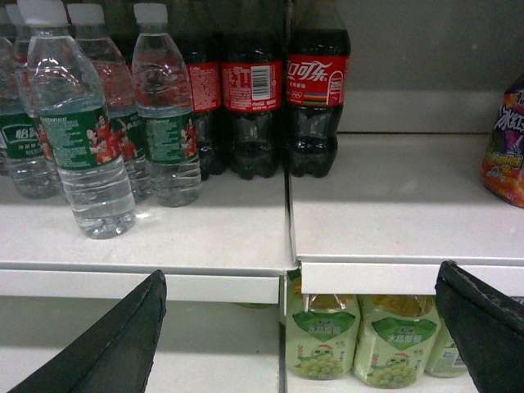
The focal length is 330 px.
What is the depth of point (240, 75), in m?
0.393
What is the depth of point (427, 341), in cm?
40.4
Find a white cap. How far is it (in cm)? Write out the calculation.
Location: (148, 12)
Edge pixels: (134, 13), (167, 13)
Size in pixels = 167 - 134 = 33 px
Real size ≈ 3.1 cm
Distance from the camera = focal length * real size / size in pixels = 330 * 3.1 / 33 = 31.0 cm
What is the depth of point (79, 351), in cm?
6.8
